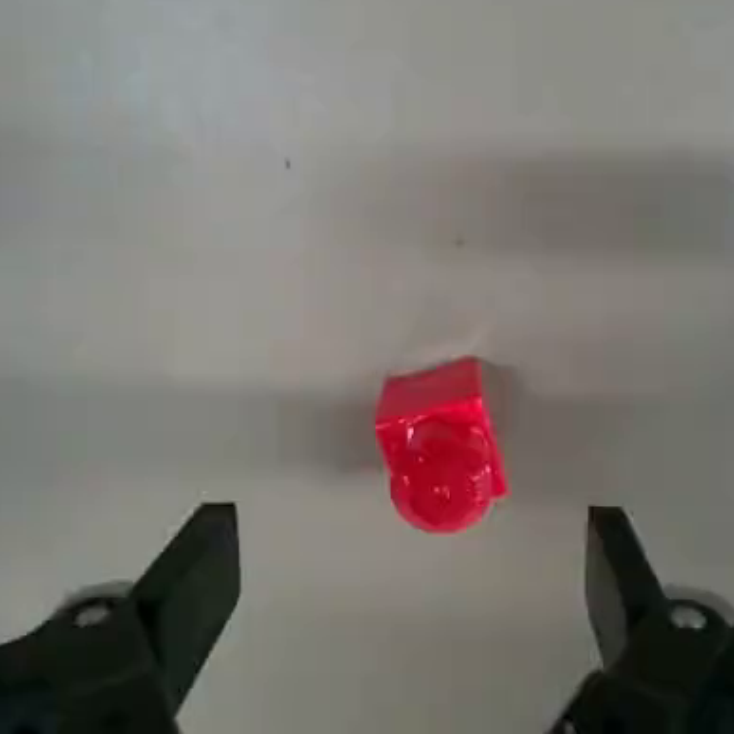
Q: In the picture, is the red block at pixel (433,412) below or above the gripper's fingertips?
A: above
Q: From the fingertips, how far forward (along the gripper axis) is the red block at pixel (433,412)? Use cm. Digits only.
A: 4.9
